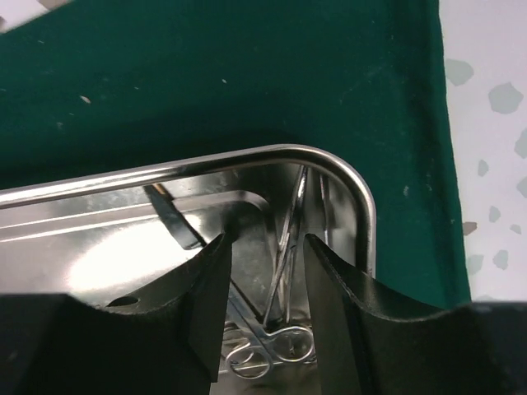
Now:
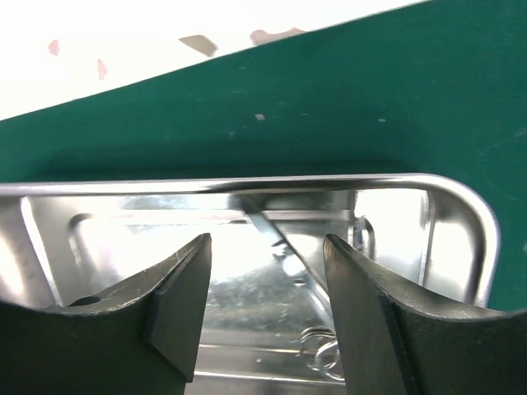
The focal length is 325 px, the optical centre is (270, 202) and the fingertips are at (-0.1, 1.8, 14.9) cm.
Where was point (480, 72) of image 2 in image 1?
[315, 9]
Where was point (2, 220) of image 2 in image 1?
out of view
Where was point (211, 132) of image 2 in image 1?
[33, 127]
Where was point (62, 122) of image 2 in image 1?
out of view
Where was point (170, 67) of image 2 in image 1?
out of view
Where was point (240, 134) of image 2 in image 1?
[71, 124]
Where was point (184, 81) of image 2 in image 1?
out of view
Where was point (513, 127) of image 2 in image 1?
[362, 67]
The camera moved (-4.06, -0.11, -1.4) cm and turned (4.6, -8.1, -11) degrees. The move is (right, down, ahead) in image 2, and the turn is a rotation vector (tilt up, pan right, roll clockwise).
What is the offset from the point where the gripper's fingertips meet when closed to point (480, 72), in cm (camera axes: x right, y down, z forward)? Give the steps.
Same point in image 1: (315, 9)
Lens distortion: small
With the camera's turn undone = (315, 9) rotated by (-4.6, 8.1, 11) degrees = (394, 52)
Parallax in x = 394 − 480 = -86 px
Pixels from centre = 394 − 270 = 124 px
Depth = (focal length × move right − pixels from centre × move ahead) / parallax = (325 × (-4.06) − 124 × (-1.4)) / (-86) = (-1319.5 − (-173.6)) / (-86) = -1145.9 / (-86) = 13.3 cm
Right of the camera = (x − centre x) × depth / focal length = (480 − 270) × 13.3 / 325 = 8.6 cm
Down from the camera = (y − centre y) × depth / focal length = (72 − 202) × 13.3 / 325 = -5.3 cm
Offset = (right, down, depth) − fingertips = (8.6, -5.3, 13.3) − (-0.1, 1.8, 14.9) = (8.7, -7.1, -1.6) cm
Between the fingers? no
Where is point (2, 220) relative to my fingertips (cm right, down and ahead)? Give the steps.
Same point in image 1: out of view, so can't triangulate
Depth by eye ≈ 18.4 cm
Right of the camera ≈ -15.4 cm
Down from the camera ≈ 1.0 cm
Offset = (right, down, depth) − fingertips = (-15.4, 1.0, 18.4) − (-0.1, 1.8, 14.9) = (-15.3, -0.8, 3.5) cm
Between the fingers? no
